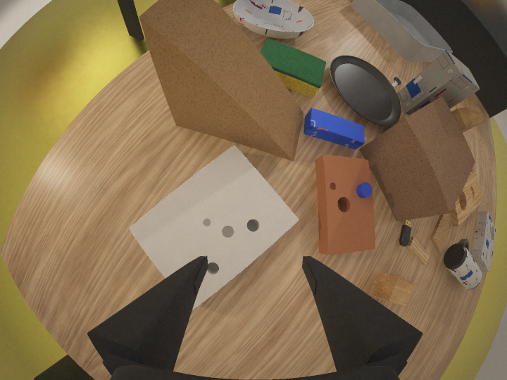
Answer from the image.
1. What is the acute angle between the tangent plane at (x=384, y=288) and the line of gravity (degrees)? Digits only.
0
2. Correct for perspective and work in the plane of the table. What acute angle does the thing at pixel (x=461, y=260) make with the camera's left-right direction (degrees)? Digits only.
33
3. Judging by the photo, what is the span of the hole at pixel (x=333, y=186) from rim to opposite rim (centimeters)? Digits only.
0.9
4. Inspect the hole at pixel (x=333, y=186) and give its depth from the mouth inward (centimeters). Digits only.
0.5
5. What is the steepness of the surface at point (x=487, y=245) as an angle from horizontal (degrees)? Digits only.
0
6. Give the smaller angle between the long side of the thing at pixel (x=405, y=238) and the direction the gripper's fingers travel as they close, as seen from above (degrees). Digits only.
68
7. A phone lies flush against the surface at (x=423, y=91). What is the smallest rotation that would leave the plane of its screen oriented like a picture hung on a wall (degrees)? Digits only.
0
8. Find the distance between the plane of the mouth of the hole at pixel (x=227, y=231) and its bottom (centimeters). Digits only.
0.6
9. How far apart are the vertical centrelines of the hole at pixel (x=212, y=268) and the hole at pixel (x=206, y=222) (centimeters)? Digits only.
4.6
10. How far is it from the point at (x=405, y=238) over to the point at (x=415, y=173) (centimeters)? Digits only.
10.8
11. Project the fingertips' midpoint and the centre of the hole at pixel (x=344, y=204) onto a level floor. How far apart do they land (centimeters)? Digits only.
12.4
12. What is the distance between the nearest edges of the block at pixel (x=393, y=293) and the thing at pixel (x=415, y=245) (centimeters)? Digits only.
5.7
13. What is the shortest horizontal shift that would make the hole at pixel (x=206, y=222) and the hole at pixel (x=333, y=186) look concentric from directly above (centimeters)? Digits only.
14.4
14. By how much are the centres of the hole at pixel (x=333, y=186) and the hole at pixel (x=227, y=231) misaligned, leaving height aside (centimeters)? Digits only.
12.7
